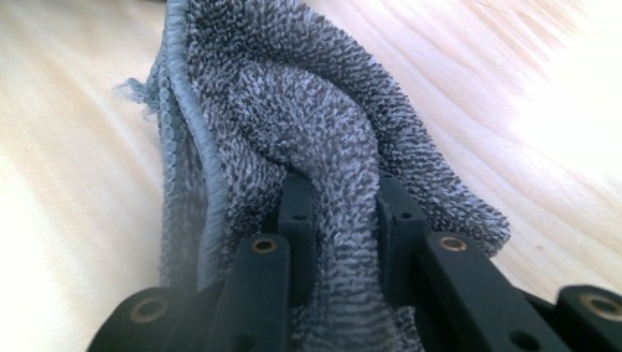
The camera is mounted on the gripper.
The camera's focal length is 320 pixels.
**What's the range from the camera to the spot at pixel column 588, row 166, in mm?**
147 mm

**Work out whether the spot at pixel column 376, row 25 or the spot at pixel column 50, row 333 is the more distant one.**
The spot at pixel column 376, row 25

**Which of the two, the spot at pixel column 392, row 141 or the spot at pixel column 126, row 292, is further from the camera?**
The spot at pixel column 126, row 292

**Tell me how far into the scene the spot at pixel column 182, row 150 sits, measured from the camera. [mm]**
83 mm

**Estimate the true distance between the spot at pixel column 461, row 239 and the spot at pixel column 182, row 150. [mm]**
70 mm

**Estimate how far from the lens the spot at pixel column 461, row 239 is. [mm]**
66 mm

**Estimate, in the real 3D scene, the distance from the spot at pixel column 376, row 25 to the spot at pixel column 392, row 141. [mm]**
96 mm

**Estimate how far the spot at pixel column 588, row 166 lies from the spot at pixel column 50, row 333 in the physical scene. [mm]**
232 mm

